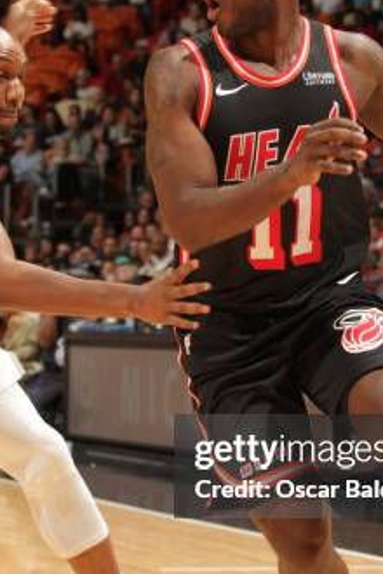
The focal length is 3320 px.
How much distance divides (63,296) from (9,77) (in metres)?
2.27

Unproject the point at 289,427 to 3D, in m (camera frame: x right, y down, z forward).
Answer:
(0.25, 0.35, 8.33)

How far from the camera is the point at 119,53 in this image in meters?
45.7

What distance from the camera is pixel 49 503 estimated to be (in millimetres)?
9689

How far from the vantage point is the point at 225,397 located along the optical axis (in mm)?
8429

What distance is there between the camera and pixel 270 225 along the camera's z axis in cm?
840

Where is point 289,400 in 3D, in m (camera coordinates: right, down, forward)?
(0.25, 0.29, 8.47)

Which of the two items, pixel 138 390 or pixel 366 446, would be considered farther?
pixel 138 390

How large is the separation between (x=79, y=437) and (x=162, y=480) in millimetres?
3983

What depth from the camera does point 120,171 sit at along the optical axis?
3974cm

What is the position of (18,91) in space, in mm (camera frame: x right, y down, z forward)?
(-489, -553, 9394)

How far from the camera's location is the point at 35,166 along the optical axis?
1556 inches

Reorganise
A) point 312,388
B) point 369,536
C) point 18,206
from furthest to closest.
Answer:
point 18,206 → point 369,536 → point 312,388

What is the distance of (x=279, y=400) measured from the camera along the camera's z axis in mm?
8411

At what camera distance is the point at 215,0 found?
859 centimetres

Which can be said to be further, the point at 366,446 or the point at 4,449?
the point at 4,449

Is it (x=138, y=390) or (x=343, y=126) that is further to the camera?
(x=138, y=390)

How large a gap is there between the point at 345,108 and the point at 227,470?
1.00 metres

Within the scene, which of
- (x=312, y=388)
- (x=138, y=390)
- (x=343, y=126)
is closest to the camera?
(x=343, y=126)

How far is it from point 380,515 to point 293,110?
10858 millimetres

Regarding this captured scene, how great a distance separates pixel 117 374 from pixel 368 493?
15856mm

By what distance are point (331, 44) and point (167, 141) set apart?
792 mm

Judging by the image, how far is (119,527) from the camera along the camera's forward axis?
17745 millimetres
